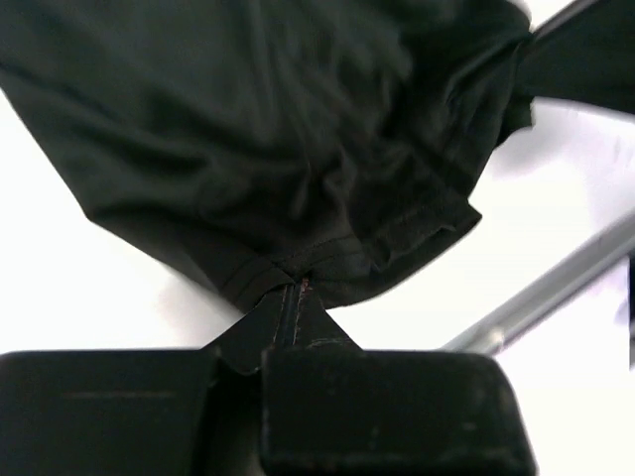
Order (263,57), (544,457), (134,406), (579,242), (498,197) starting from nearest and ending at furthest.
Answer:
(134,406), (263,57), (498,197), (579,242), (544,457)

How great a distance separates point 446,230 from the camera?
0.21 m

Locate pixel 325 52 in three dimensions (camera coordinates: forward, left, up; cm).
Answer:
(18.1, -0.7, 8.9)

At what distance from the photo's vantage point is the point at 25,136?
150mm

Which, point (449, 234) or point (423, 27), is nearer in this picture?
point (423, 27)

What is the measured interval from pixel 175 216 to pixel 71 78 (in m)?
0.07

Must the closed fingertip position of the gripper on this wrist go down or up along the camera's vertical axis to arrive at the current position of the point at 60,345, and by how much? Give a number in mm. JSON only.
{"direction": "down", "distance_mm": 30}

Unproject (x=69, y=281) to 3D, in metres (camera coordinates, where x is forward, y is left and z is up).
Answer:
(0.169, 0.105, -0.017)

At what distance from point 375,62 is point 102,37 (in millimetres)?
119

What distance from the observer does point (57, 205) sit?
0.16m

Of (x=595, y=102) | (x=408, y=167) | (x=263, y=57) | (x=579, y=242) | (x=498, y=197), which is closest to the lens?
(x=595, y=102)

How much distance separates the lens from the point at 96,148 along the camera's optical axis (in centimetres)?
15.7

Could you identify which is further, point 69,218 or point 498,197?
point 498,197

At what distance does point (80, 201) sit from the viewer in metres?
0.16

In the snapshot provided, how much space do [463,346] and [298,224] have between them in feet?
0.52

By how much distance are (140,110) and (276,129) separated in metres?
0.06

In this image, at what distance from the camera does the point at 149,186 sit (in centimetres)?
16.6

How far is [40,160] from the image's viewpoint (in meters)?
0.15

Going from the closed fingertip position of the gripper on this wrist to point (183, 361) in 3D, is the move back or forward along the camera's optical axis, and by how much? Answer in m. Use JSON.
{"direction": "back", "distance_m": 0.115}

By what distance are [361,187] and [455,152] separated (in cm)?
5.0

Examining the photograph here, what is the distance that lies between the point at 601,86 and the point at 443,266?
0.13m

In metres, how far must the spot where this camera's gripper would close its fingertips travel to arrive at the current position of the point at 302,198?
0.06

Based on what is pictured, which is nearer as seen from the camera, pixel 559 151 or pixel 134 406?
pixel 134 406

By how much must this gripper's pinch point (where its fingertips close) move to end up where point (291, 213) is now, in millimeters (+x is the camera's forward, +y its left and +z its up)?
(43, 4, 31)

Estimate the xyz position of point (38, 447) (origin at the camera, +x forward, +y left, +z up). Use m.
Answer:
(0.030, 0.021, -0.016)

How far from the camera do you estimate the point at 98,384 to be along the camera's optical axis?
3.3cm

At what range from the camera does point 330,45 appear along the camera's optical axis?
0.593ft
